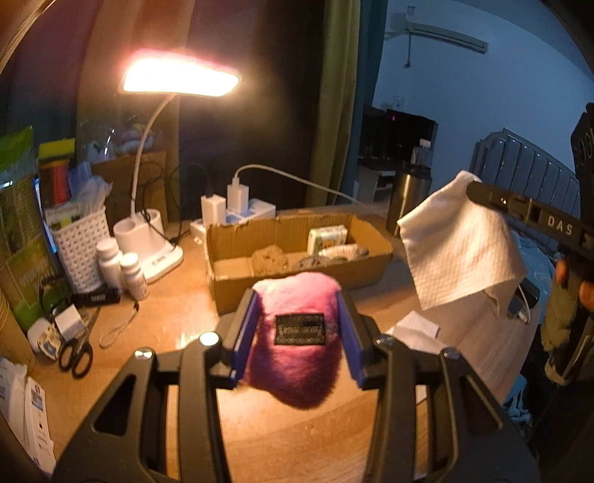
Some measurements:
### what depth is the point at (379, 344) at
About 7.3 centimeters from the camera.

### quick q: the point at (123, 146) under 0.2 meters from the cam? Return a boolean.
false

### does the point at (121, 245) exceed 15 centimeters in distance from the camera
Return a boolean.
true

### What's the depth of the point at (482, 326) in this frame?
Its depth is about 26.2 centimeters.

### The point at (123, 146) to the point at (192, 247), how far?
Around 24.0 centimeters.

